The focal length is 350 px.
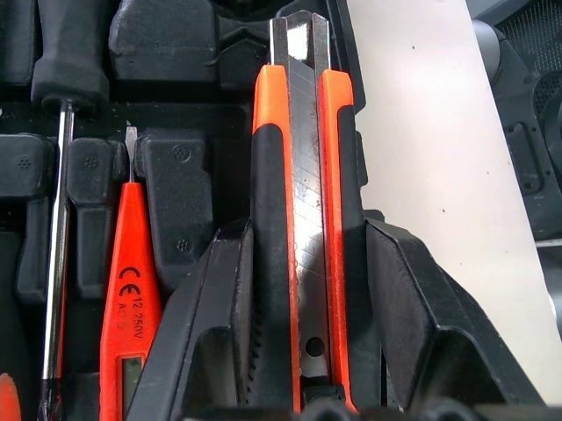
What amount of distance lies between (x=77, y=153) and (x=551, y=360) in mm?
185

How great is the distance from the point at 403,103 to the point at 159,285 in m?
0.122

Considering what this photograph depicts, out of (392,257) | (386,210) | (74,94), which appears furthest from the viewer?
(386,210)

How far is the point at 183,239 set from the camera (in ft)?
0.319

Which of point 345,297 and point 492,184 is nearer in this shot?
point 345,297

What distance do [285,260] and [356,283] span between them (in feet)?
0.067

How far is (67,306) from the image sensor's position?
9.8 cm

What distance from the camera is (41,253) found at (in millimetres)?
94

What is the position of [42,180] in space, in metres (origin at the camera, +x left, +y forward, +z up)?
(0.067, 0.097, 0.009)

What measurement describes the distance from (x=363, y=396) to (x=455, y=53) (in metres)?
0.156

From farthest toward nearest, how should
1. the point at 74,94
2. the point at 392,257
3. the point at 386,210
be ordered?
1. the point at 386,210
2. the point at 74,94
3. the point at 392,257

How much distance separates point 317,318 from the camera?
94 millimetres

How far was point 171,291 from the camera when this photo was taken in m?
0.097

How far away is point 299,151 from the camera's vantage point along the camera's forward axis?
0.349 feet

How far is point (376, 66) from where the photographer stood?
5.89 inches

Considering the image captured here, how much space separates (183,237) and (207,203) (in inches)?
0.46

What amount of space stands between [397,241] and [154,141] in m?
0.074

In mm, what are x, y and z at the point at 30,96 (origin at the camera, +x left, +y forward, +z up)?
(79, 109, 37)

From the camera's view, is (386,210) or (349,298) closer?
(349,298)

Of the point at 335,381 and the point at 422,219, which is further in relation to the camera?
the point at 422,219

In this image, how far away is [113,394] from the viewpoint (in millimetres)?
90

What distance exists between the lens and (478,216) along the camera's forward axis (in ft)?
0.473

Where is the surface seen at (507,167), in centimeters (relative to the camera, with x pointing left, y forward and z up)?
(-10.2, 15.3, 2.0)
